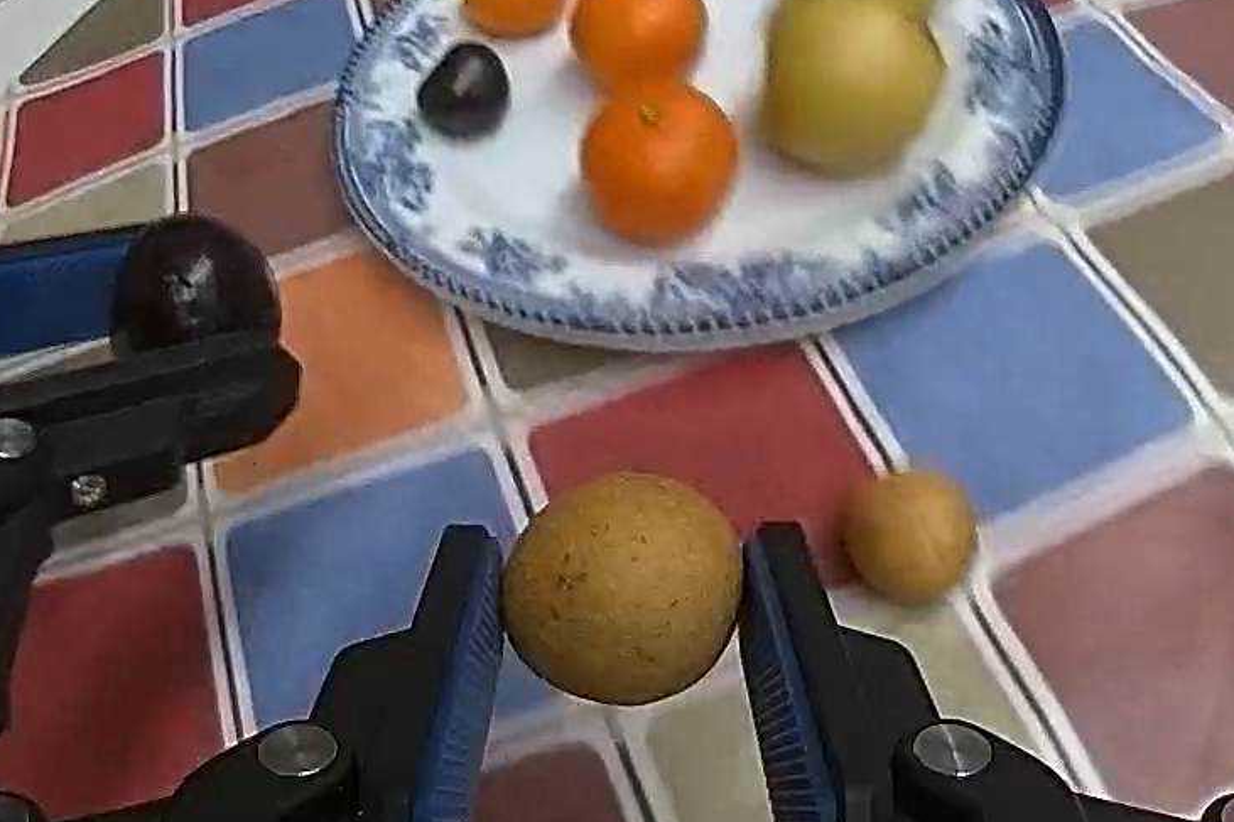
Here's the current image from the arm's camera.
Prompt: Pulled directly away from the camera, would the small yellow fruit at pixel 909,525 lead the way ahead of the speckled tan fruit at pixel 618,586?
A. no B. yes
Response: B

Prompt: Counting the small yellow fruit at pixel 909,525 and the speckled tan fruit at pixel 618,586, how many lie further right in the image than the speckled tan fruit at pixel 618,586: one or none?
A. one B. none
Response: A

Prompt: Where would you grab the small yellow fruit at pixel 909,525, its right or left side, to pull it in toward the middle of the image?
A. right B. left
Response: B

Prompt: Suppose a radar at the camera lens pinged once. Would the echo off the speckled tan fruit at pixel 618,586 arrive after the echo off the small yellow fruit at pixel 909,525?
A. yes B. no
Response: B

